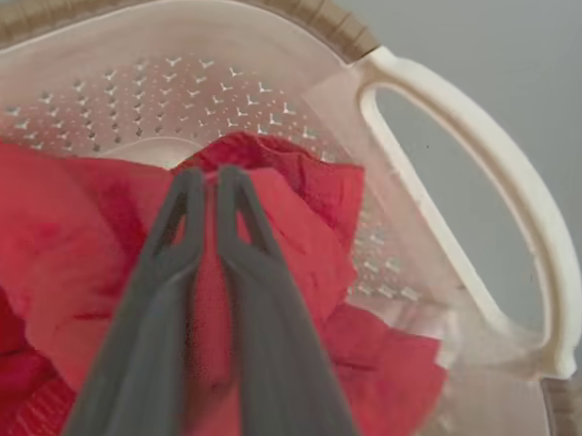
What's the depth to the surface at (510, 364)? (Unit: cm) Just the number.
Answer: 19.4
Of the surface at (492, 398) and the surface at (154, 41), which lies nearer to the camera?
Answer: surface at (154, 41)
What is the distance between the surface at (492, 398) and the surface at (450, 7), measured point to point? (Unit: cm) Just the number.
Answer: 28.2
Work out how far the surface at (515, 302) is from the camera's viewpoint. (Unit: cm) Just the number.
Answer: 36.1
